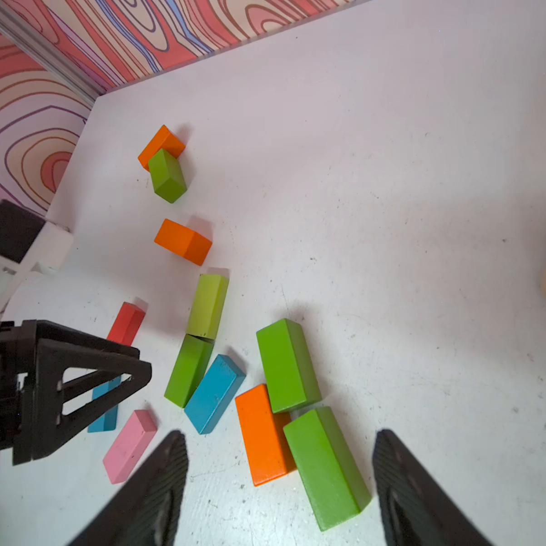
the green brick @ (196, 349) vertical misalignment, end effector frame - down: 10.9 centimeters
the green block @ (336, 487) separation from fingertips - 12.6 centimeters
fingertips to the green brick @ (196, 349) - 22.2 centimeters
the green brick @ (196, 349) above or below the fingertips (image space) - above
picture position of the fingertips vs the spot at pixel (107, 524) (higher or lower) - higher
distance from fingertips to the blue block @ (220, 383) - 19.4 centimeters
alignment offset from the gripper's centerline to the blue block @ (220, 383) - left: 5.8 centimeters, then down: 11.9 centimeters
